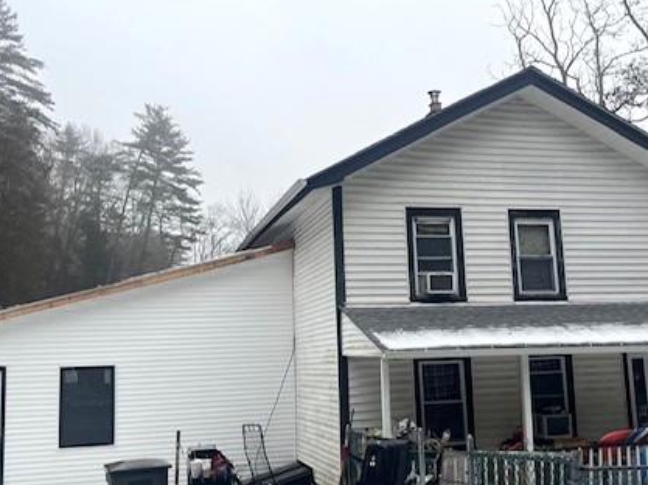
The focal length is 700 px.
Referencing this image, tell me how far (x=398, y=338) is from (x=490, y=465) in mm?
2386

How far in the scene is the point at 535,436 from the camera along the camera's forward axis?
1114cm

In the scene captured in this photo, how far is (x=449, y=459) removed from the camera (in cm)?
959

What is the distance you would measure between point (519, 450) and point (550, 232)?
3.62m

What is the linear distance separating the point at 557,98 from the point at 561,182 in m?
1.38

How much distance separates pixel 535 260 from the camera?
1150 centimetres

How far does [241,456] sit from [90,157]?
99.2ft

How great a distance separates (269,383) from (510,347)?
488 centimetres

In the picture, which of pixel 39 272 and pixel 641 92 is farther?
pixel 39 272

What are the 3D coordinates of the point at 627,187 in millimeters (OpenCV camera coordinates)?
(5215, -944, 12018)

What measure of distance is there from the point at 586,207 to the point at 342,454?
5989mm

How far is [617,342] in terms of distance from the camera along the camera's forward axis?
9.55 metres

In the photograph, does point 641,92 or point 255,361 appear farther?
point 641,92

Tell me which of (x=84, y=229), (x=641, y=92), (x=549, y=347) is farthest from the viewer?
(x=84, y=229)

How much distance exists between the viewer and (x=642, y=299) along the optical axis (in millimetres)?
11715

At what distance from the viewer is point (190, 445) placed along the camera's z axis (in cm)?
1181

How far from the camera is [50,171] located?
1314 inches

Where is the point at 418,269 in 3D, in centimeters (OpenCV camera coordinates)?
(149, 43, 1097)

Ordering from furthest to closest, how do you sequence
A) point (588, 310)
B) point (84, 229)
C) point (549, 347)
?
1. point (84, 229)
2. point (588, 310)
3. point (549, 347)

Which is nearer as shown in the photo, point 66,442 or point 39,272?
point 66,442

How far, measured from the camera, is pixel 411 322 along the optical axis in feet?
32.7

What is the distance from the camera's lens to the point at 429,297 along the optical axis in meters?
10.8

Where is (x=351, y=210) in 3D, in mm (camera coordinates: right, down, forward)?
(429, -482, 10705)
